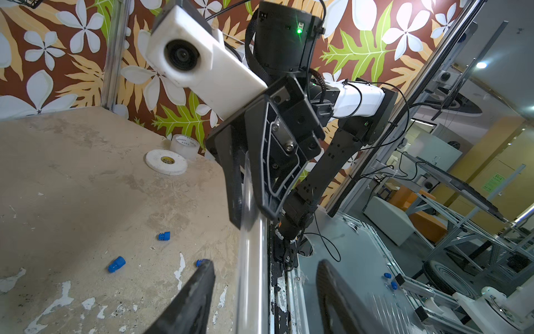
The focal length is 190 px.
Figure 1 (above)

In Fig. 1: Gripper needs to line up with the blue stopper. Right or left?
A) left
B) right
A)
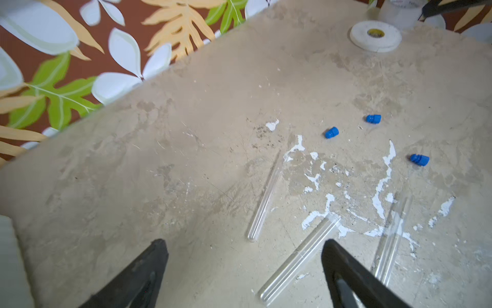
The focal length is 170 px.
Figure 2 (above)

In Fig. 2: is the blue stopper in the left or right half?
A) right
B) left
A)
